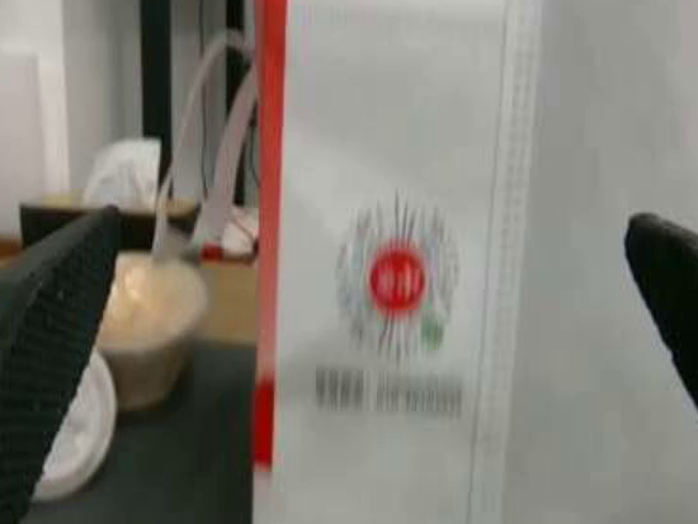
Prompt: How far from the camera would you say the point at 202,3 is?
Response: 138.9 cm

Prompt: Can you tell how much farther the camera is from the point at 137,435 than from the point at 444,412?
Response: 28.8 cm

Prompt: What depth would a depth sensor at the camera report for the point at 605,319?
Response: 21.2 cm

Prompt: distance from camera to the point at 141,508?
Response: 44.2 cm

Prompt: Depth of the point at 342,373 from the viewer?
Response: 22.5 cm

